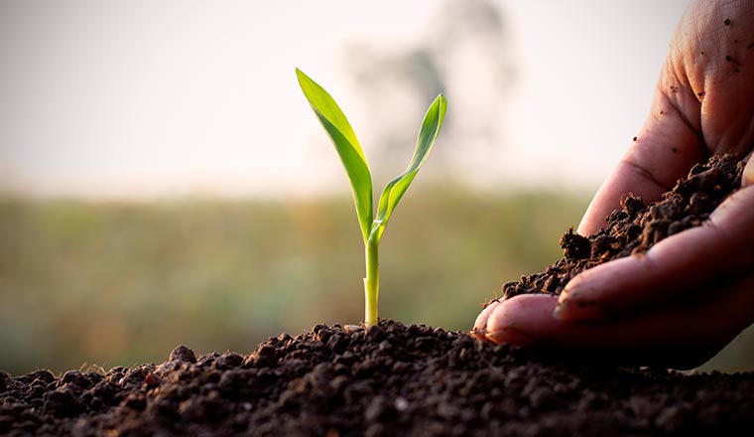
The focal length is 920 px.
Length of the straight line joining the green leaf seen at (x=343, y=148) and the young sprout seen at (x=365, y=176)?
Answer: 0.017 m
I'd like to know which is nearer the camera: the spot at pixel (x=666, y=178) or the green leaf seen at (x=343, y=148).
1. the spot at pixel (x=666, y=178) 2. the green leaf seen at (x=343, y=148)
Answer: 2
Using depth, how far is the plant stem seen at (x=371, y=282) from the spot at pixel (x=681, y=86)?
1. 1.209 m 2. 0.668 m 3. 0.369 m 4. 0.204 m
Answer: 4
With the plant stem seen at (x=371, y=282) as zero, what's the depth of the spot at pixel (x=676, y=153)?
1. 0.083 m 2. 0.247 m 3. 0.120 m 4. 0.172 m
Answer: 1
